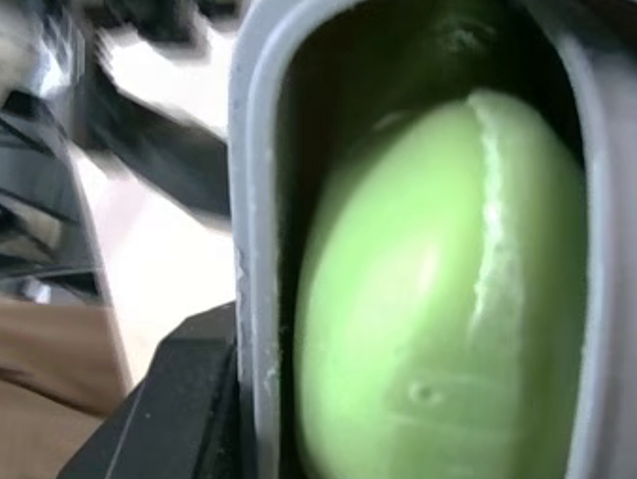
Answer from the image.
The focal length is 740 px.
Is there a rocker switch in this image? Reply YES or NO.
NO
Locate the oval green soap bar and estimate the distance from the camera (mm).
(x=436, y=346), 54mm
